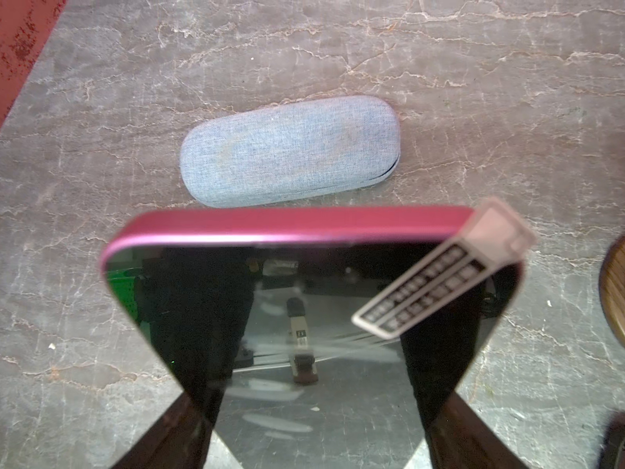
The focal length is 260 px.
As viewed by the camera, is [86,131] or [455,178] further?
[86,131]

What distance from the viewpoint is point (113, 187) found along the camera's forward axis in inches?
9.28

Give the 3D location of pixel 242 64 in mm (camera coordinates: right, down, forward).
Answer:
(-65, -147, 244)

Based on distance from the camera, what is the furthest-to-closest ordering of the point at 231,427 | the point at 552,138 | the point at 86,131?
1. the point at 86,131
2. the point at 552,138
3. the point at 231,427

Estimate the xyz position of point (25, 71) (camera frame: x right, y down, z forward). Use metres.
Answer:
(-0.351, -0.187, 0.327)

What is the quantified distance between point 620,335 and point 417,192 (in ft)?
0.48

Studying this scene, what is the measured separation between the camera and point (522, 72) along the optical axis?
207 millimetres

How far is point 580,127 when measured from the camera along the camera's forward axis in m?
0.19

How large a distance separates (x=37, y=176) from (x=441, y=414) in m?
0.35

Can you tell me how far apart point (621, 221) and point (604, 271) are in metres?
0.04

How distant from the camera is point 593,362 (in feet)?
0.54

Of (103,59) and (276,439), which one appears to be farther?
(103,59)

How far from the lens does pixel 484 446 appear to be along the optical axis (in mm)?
61

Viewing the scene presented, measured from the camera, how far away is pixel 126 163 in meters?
0.24

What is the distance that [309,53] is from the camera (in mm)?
236

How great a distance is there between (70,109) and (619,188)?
466mm

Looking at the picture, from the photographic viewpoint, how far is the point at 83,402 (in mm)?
201
